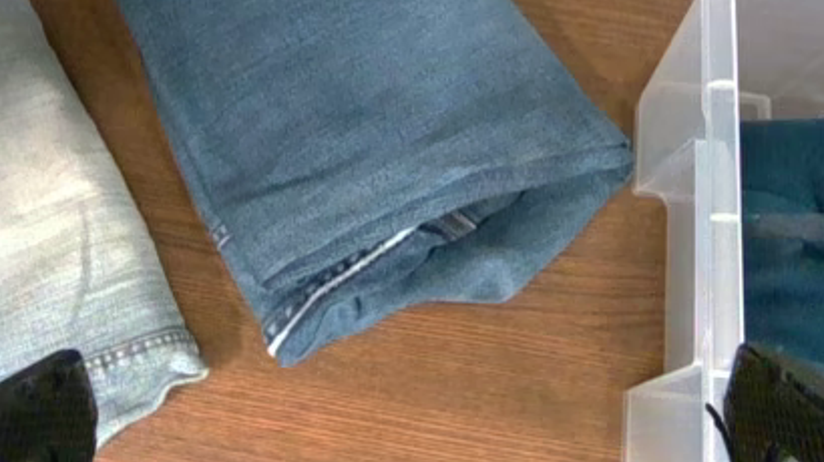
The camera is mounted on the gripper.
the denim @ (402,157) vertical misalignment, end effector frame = 66 mm down
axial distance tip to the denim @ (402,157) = 206 mm
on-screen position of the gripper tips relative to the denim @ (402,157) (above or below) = below
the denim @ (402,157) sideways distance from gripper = 6 mm to the left
